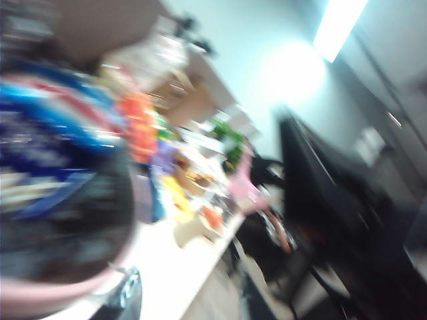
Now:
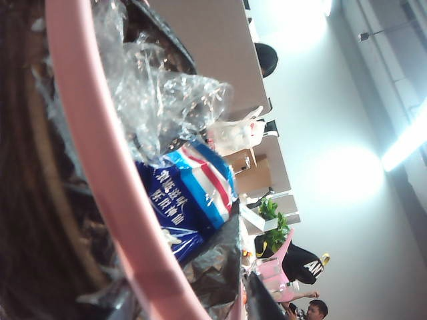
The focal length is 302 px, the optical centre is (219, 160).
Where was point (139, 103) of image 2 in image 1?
out of view
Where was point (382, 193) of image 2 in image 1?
[327, 83]
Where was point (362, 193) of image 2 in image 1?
[309, 89]
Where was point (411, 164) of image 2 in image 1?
[347, 47]
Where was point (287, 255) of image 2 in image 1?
[253, 169]
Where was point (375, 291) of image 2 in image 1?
hidden
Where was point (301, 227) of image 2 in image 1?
[262, 138]
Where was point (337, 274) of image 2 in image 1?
hidden
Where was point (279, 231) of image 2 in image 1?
[237, 147]
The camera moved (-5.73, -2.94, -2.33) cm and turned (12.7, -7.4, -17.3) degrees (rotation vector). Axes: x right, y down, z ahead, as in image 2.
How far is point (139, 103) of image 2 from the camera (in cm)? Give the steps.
Match in image 1: out of view, so can't triangulate
Estimated depth ≈ 16.7 cm
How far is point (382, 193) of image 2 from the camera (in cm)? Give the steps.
Match in image 1: (327, 83)
Lens distortion: small
Corrected for the turn = (327, 83) rotated by (-12.7, 7.4, 17.3) degrees = (379, 191)
Parallax in x = 379 - 382 = -3 px, too small to triangulate
Estimated depth ≈ 468.8 cm
